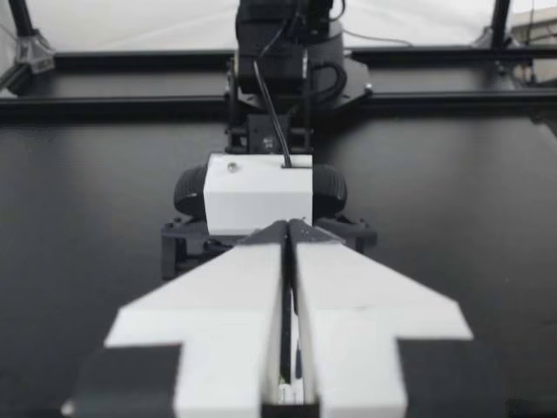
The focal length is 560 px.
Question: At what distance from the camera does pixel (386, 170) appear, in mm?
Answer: 627 millimeters

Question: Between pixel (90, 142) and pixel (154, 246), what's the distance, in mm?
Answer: 236 millimeters

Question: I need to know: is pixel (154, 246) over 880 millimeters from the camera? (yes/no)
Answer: no

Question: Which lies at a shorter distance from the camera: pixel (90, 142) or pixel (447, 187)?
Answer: pixel (447, 187)

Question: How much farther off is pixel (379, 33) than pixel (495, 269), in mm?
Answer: 477 millimeters

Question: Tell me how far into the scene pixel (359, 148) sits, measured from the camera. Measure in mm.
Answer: 668 millimeters

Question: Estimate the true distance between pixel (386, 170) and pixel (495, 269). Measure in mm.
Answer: 181 millimeters

